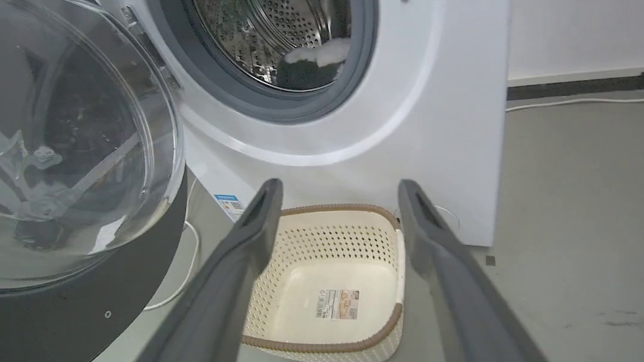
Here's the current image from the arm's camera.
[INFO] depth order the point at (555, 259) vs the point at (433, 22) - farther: The point at (555, 259)
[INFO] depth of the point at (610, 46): 64.9cm
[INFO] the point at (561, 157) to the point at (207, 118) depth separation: 8.7cm
